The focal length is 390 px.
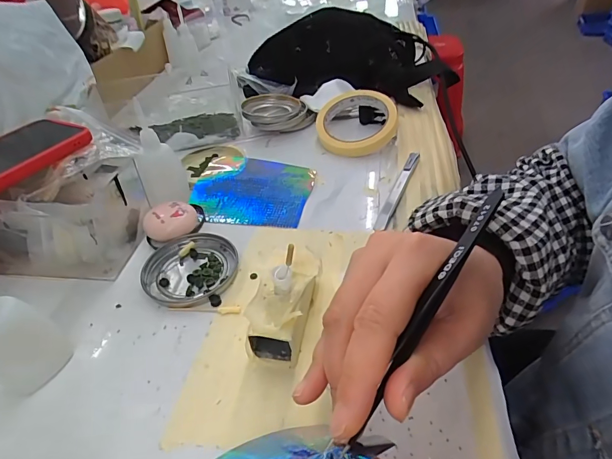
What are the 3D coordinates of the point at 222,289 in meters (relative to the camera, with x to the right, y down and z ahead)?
(-0.068, 0.049, 0.317)

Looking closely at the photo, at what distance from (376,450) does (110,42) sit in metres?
0.675

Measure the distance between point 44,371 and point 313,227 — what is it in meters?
0.235

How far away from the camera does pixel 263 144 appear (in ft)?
1.676

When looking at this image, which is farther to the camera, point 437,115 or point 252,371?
point 437,115

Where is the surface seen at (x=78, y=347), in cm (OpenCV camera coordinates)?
(-16.6, 8.7, 28.4)

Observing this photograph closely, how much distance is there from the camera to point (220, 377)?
262 mm

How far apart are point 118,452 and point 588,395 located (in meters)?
0.291

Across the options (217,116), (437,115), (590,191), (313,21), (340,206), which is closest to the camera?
(590,191)

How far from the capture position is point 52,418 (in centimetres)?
24.7

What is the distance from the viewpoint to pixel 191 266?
340 mm

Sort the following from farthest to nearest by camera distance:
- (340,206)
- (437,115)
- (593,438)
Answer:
(437,115) → (340,206) → (593,438)

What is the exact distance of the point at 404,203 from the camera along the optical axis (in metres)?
0.382

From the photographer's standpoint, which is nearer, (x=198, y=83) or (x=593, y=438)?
(x=593, y=438)

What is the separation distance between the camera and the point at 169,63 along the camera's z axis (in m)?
0.758

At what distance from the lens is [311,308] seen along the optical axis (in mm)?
302

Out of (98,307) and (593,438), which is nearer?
(593,438)

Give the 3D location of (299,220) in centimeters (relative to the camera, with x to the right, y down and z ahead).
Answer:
(-0.7, -0.9, 38.5)

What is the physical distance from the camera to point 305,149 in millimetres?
492

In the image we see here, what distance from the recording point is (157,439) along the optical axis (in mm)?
235

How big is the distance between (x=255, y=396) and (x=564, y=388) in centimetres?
21.4

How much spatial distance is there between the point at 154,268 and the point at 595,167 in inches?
14.09

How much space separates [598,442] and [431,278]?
17.4cm
